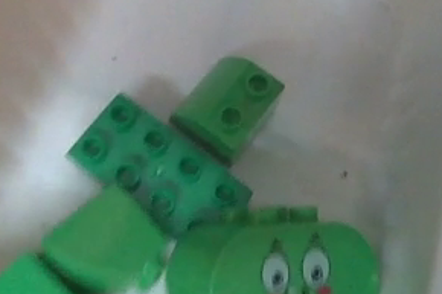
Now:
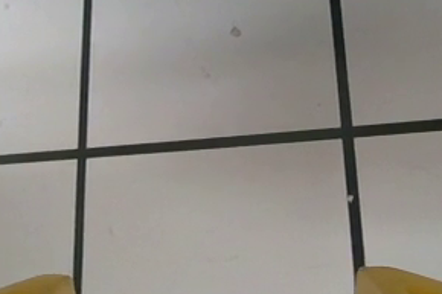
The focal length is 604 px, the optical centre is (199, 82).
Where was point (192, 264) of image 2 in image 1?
out of view
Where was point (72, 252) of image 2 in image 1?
out of view
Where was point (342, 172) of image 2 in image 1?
out of view
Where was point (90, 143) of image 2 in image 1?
out of view
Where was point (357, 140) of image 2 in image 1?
out of view
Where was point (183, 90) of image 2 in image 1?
out of view
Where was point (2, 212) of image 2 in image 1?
out of view
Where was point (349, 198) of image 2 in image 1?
out of view
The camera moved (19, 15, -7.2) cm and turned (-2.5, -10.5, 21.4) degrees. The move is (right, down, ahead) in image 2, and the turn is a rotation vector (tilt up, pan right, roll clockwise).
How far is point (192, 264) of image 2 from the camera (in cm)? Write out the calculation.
Same point in image 1: out of view, so can't triangulate
Estimated depth ≈ 20.7 cm
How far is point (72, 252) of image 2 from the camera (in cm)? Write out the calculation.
Same point in image 1: out of view, so can't triangulate
Estimated depth ≈ 22.2 cm
